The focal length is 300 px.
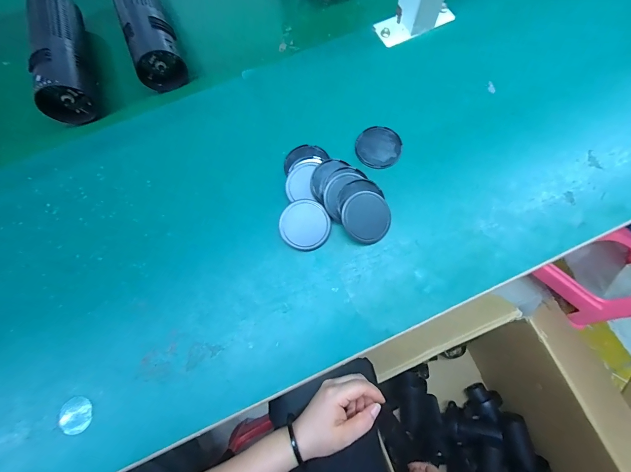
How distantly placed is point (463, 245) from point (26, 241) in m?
0.457

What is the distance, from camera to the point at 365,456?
0.412 metres

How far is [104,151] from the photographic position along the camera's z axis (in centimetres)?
34.8

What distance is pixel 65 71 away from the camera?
0.341 metres

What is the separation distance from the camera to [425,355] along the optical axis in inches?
23.04

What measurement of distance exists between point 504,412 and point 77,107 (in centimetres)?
115.1

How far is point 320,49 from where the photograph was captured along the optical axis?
1.245ft

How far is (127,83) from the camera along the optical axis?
440 mm

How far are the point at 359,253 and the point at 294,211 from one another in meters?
0.079

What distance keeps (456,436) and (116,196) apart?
0.903 m

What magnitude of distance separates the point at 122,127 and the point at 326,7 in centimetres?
31.1

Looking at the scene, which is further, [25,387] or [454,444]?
[454,444]

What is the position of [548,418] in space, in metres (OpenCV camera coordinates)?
(0.579, 0.451, 0.724)

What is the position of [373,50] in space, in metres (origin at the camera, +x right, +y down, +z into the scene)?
(0.074, -0.234, 0.366)

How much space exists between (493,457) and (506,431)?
7.0 cm

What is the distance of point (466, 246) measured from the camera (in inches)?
11.64

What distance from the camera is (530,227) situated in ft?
0.966

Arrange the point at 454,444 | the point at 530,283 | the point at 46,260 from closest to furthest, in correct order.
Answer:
the point at 46,260 < the point at 454,444 < the point at 530,283

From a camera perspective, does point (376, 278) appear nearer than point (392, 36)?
Yes

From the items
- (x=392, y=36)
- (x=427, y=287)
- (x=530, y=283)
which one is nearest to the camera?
(x=427, y=287)

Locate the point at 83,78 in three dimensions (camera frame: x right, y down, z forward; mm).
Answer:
(-268, -183, 350)

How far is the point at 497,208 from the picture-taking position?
1.011 ft

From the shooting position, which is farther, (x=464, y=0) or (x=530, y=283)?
(x=530, y=283)
